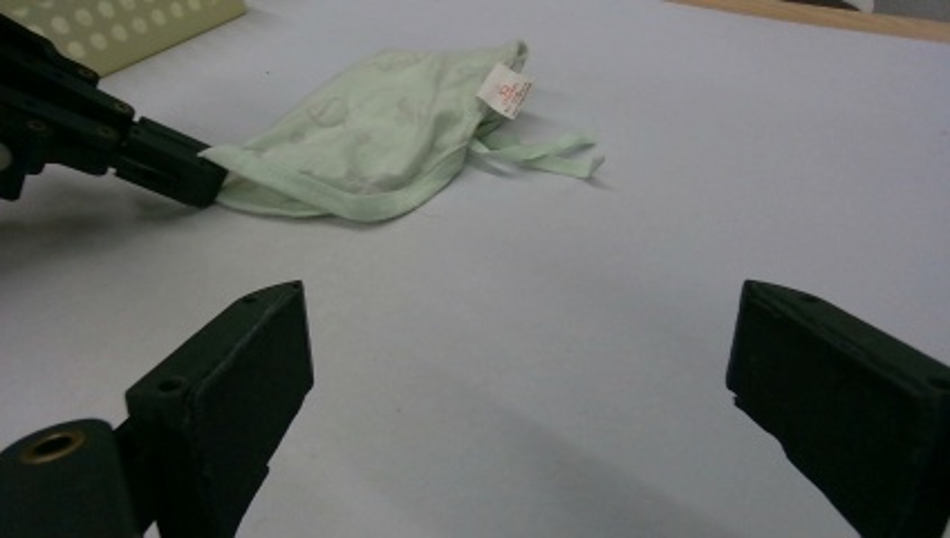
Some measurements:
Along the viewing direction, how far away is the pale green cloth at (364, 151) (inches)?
9.3

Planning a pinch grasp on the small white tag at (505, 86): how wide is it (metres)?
0.020

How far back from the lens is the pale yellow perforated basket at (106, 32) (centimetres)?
32.8

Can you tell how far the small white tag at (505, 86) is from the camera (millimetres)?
239

